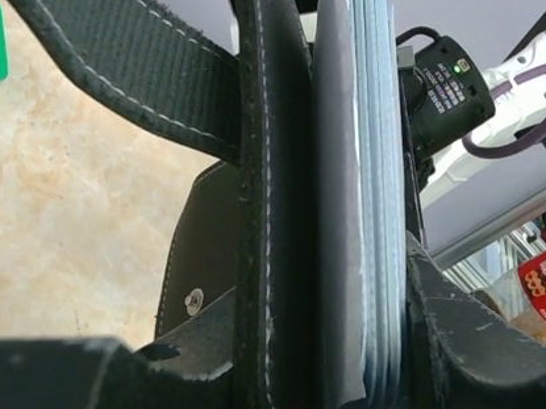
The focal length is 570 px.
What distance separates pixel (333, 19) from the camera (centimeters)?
About 11 centimeters
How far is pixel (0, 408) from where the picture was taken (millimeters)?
About 35 millimeters
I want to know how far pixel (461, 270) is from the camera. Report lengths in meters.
About 1.06 meters
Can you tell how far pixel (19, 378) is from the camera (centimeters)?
About 4 centimeters
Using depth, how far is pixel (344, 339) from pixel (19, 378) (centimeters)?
About 6 centimeters
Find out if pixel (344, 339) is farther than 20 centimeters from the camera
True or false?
False
